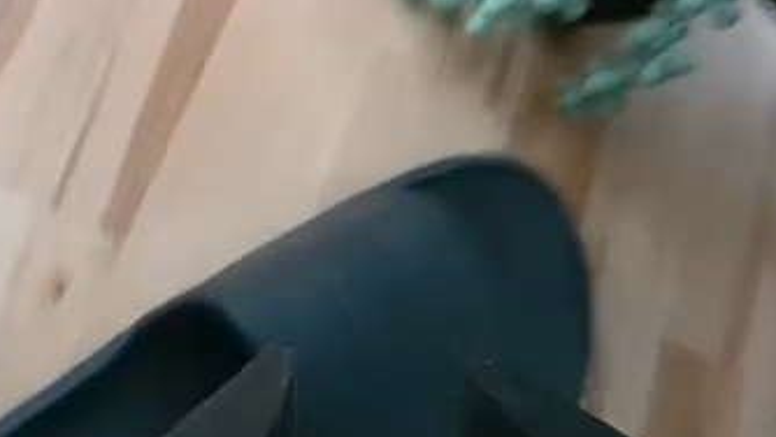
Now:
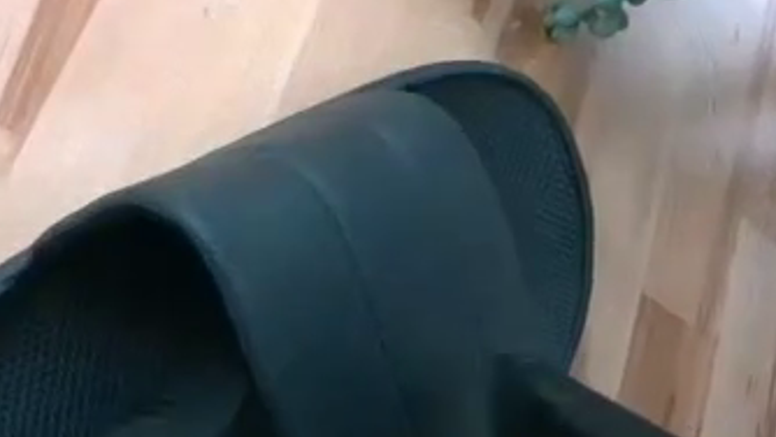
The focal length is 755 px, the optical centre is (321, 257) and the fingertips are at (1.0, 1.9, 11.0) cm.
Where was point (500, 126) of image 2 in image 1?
[499, 211]
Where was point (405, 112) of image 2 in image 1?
[409, 211]
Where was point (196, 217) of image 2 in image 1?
[244, 311]
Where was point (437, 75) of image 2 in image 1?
[441, 172]
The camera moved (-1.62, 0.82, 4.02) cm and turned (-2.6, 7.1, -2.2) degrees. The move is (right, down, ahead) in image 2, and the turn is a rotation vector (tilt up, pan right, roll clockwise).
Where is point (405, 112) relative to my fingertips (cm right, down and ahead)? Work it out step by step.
Same point in image 1: (409, 211)
Lens distortion: small
With the camera's turn undone = (409, 211) rotated by (2.6, -7.1, 2.2) degrees = (318, 179)
Shift in x = 318 - 405 = -87 px
Pixels from centre = 318 - 321 = -3 px
Depth = (focal length * move right - pixels from centre * move ahead) / shift = (755 * (-1.62) - (-3) * 4.02) / (-87) = (-1223.1 - (-12.06)) / (-87) = -1211.04 / (-87) = 13.9 cm
Right of the camera = (x - centre x) * depth / focal length = (405 - 321) * 13.9 / 755 = 1.5 cm
Down from the camera = (y - centre y) * depth / focal length = (112 - 257) * 13.9 / 755 = -2.7 cm
Offset = (right, down, depth) - fingertips = (1.5, -2.7, 13.9) - (1.0, 1.9, 11.0) = (0.5, -4.6, 2.9) cm
Is that point where the fingertips would close? no
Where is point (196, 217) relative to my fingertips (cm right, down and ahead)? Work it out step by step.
Same point in image 1: (244, 311)
Lens distortion: small
With the camera's turn undone = (244, 311) rotated by (2.6, -7.1, 2.2) degrees = (147, 273)
Shift in y = 273 - 217 = 56 px
Pixels from centre = 273 - 257 = 16 px
Depth = (focal length * move down - pixels from centre * move ahead) / shift = (755 * 0.82 - 16 * 4.02) / 56 = (619.1 - 64.32) / 56 = 554.78 / 56 = 9.9 cm
Right of the camera = (x - centre x) * depth / focal length = (196 - 321) * 9.9 / 755 = -1.6 cm
Down from the camera = (y - centre y) * depth / focal length = (217 - 257) * 9.9 / 755 = -0.5 cm
Offset = (right, down, depth) - fingertips = (-1.6, -0.5, 9.9) - (1.0, 1.9, 11.0) = (-2.6, -2.4, -1.1) cm
Is that point where the fingertips would close? no
